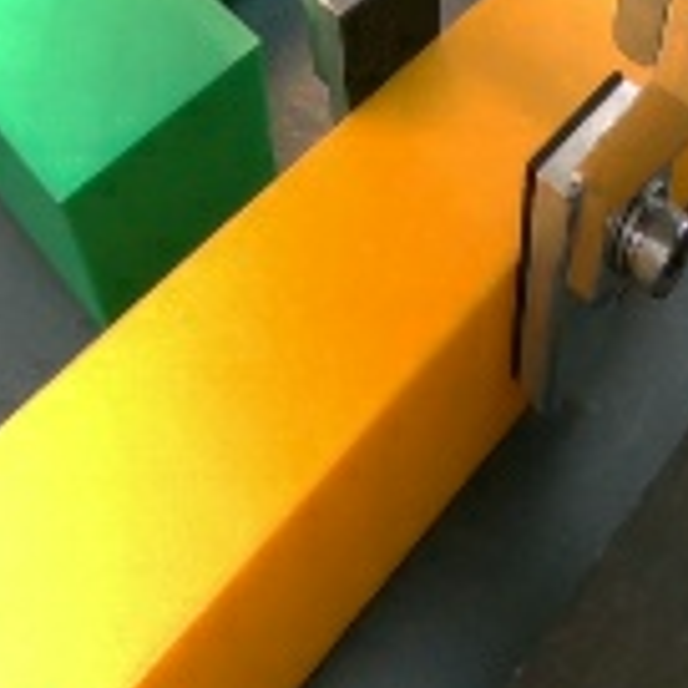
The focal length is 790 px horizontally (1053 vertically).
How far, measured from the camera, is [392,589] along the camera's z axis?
0.136 metres

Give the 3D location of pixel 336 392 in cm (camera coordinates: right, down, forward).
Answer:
(-0.1, 0.5, 10.7)

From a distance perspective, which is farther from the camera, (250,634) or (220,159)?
(220,159)

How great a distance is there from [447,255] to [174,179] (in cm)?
6.3

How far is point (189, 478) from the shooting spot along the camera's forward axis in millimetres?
103

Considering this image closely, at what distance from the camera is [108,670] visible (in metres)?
0.092

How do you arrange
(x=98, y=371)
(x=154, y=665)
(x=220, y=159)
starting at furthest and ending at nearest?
(x=220, y=159) > (x=98, y=371) > (x=154, y=665)

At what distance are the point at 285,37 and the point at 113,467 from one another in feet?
0.404

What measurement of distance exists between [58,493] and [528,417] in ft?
0.279

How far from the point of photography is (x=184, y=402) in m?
0.109

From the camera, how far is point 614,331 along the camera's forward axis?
0.517 feet

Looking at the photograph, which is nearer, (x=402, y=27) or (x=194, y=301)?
(x=194, y=301)

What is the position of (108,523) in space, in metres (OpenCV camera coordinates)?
(-0.029, 0.017, 0.102)

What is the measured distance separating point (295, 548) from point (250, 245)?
0.036 m

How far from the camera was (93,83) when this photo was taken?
15.5cm

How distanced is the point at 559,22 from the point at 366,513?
0.246 ft

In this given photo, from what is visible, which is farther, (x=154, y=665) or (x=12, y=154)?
(x=12, y=154)

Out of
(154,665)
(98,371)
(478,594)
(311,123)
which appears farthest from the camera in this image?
(311,123)

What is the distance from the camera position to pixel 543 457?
14.5 cm

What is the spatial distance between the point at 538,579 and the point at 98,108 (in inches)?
4.00

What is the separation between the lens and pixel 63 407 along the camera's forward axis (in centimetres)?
11.1

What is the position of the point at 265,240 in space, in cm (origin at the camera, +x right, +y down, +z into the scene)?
(-1.1, -1.1, 12.1)

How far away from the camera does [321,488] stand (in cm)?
10.2
